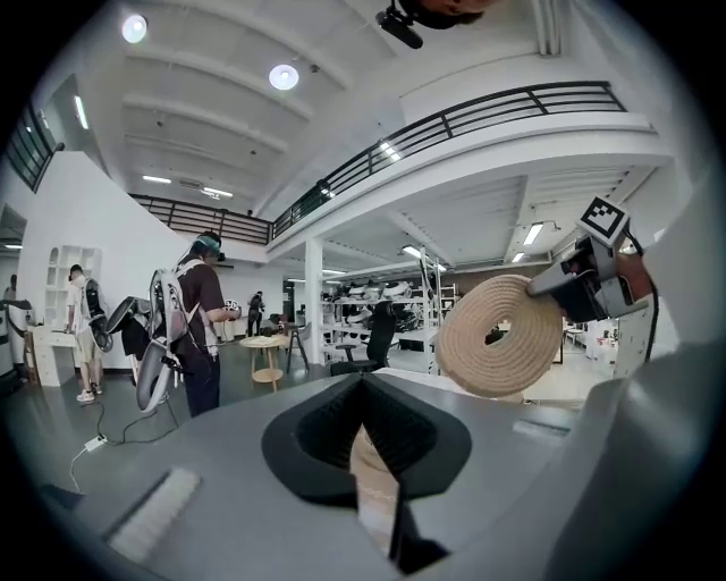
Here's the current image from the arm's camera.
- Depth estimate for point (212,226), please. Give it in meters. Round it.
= 3.46
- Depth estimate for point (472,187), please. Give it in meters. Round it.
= 1.96
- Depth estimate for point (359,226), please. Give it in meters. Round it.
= 3.27
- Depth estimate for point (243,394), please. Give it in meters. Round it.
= 1.71
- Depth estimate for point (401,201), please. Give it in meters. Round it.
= 1.96
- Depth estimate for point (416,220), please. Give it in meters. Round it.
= 3.04
